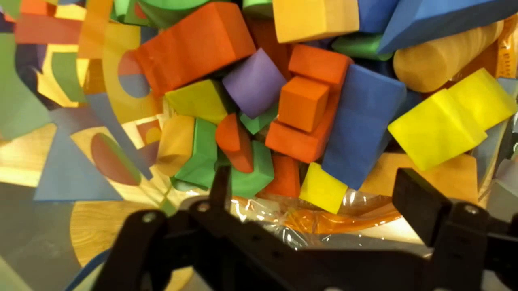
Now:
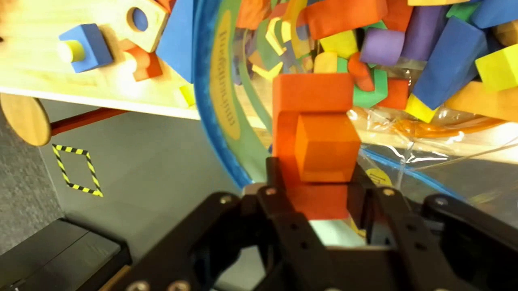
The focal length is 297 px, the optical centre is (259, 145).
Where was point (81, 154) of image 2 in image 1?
out of view
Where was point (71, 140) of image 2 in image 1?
out of view
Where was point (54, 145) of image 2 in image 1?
out of view
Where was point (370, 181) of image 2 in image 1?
on the gripper
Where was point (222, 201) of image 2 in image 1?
on the gripper
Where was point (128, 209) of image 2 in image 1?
out of view
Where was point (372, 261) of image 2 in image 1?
on the gripper
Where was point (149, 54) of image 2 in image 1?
out of view
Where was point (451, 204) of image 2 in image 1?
on the gripper
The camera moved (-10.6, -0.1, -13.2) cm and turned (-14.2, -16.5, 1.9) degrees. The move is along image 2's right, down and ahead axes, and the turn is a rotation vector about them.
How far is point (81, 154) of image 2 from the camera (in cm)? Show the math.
In image 1: out of view, so can't triangulate
Depth ≈ 253.5 cm
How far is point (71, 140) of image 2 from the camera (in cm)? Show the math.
In image 1: out of view, so can't triangulate
Depth ≈ 253.0 cm
